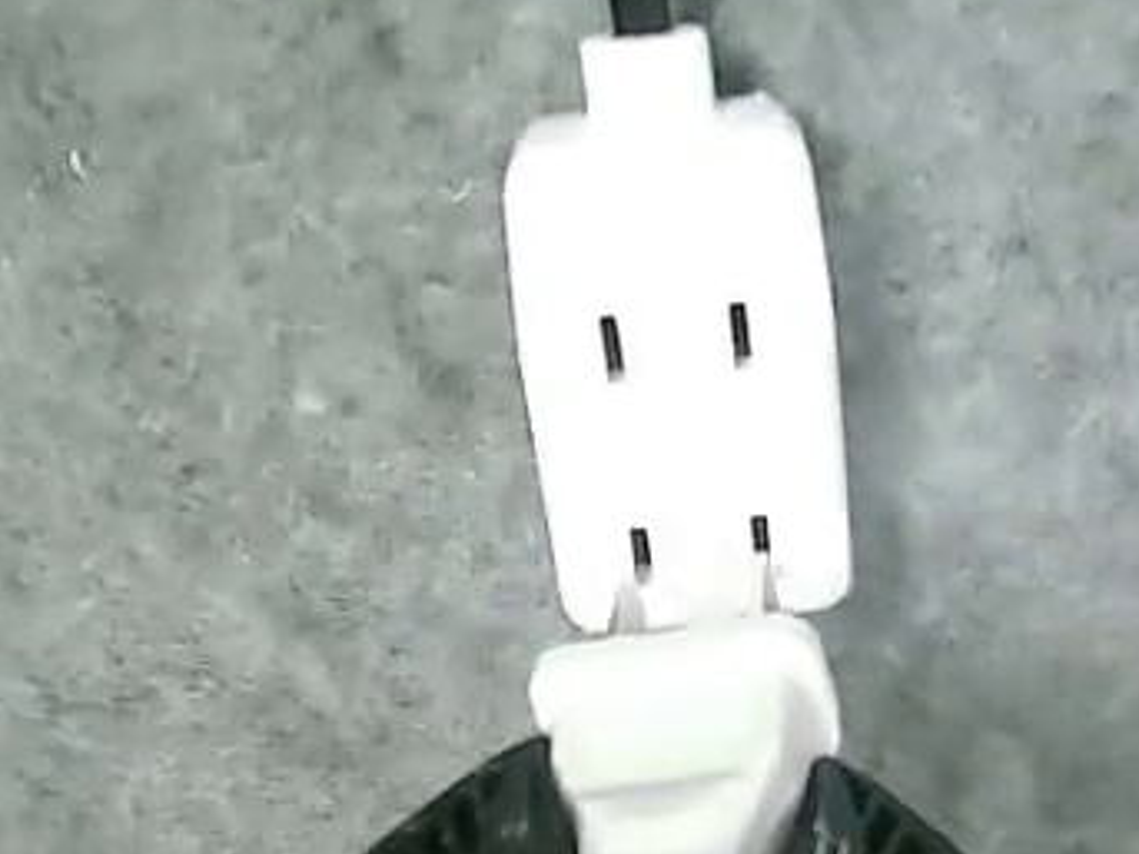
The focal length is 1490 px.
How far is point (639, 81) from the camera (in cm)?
13.5
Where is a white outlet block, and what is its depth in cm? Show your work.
Location: (662, 214)
Edge pixels: (521, 345), (831, 309)
Size in the image = √((831 − 521)² + (345 − 309)²) = 312 px
Physical size ≈ 2.9 cm
Depth = focal length × physical size / size in the image = 1490 × 2.9 / 312 = 13.8 cm
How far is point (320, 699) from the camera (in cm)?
17.9
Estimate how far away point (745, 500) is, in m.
0.15
